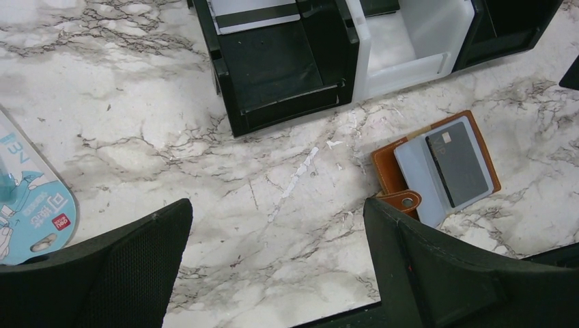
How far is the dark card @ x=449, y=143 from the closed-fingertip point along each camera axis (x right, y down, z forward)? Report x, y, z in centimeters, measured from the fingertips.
(18.3, -4.6, 18.0)
